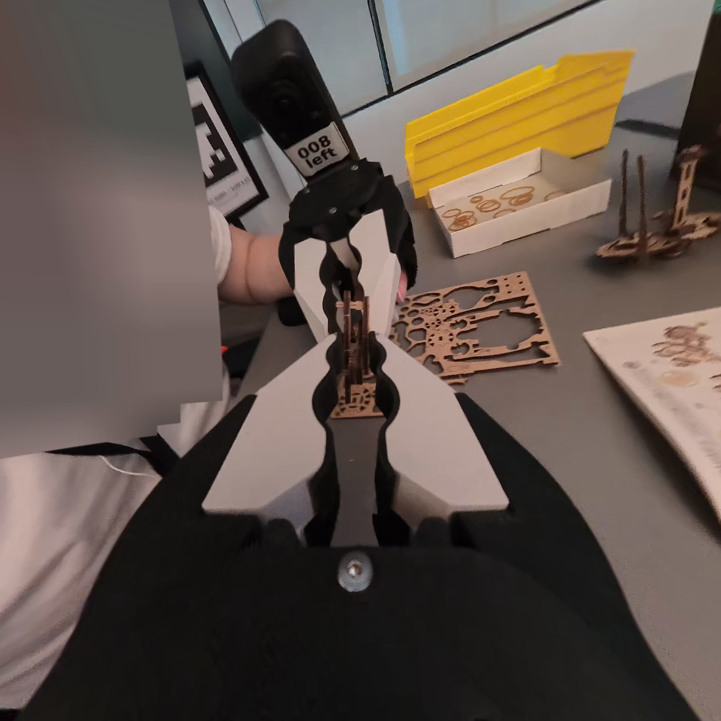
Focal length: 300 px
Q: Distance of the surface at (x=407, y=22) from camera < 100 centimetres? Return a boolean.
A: False
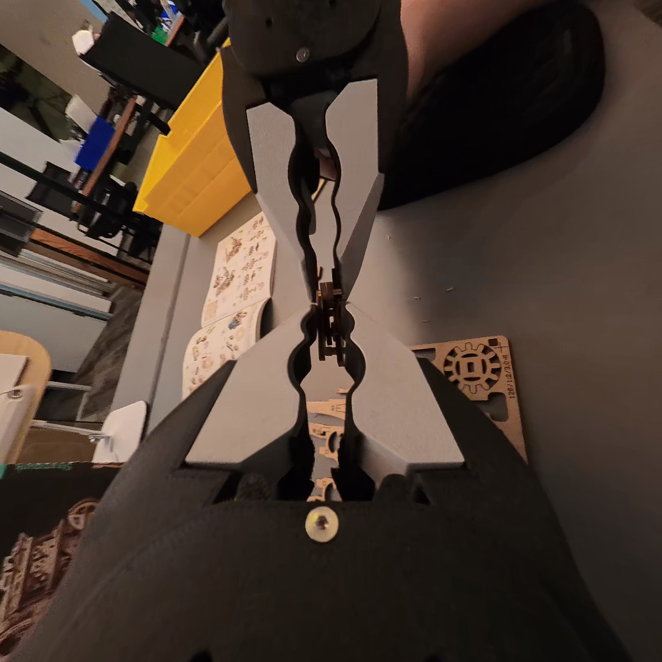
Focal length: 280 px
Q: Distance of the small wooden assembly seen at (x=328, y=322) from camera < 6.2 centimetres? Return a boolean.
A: False
